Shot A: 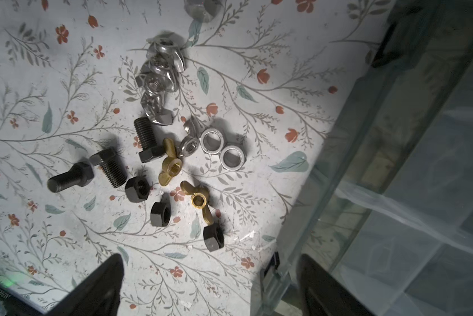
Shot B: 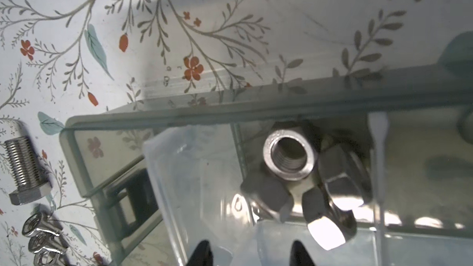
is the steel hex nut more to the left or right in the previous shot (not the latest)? Left.
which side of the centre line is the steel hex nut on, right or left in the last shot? Right.
